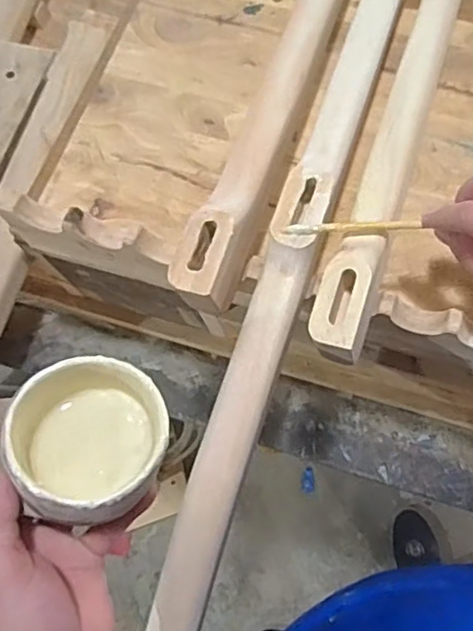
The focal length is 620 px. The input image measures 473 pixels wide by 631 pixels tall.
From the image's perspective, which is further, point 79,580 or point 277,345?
point 277,345

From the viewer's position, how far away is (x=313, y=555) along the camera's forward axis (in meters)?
1.281

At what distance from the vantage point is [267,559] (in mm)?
1301

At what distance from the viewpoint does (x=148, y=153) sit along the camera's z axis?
0.570 meters

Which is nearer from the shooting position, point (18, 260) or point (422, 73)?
point (422, 73)

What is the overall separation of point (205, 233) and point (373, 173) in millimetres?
127

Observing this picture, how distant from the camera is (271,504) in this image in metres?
1.329

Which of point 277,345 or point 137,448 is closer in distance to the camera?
point 137,448

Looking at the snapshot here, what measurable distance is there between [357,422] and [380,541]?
0.743 metres

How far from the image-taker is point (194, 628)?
0.391m

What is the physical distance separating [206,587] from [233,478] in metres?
0.069

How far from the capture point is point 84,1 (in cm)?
87.7

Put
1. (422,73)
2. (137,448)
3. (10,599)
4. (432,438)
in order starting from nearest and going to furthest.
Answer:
(10,599) < (137,448) < (422,73) < (432,438)

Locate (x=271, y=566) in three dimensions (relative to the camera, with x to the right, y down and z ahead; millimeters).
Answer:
(79, 527, 1294)

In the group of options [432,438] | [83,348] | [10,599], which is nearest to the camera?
[10,599]

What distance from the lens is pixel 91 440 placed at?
35.5cm

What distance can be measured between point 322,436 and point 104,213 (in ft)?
1.020

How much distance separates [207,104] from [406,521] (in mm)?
1001

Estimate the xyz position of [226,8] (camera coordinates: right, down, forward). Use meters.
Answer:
(-0.006, -0.298, 0.615)

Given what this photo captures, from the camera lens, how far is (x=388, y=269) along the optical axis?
19.42 inches

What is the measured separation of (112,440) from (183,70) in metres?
0.387

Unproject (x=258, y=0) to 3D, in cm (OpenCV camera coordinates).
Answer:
(2.5, -30.8, 61.4)

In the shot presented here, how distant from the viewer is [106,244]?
512mm
